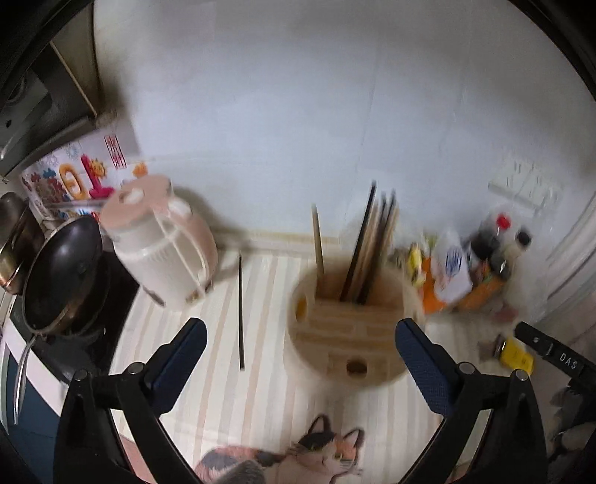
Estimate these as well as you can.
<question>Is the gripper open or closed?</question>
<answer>The gripper is open.</answer>
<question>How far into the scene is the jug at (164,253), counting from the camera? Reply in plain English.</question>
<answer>The distance from the camera to the jug at (164,253) is 28.0 centimetres.</answer>
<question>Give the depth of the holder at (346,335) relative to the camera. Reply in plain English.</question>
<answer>The estimated depth of the holder at (346,335) from the camera is 18.8 centimetres.</answer>
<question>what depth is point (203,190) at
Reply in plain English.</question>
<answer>Seen from the camera, point (203,190) lies at a depth of 37.5 centimetres.</answer>
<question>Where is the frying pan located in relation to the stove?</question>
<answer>The frying pan is on the stove.</answer>
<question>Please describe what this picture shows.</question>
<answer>The picture shows a kitchen counter with a striped covering, on which there are a pink and white jug, a beige holder containing chopsticks, and assorted bottles and packets, with a pan on a stove to the left and two dark gripper fingers in the foreground.</answer>
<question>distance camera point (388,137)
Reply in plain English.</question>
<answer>The camera sees point (388,137) at a depth of 27.6 centimetres.</answer>
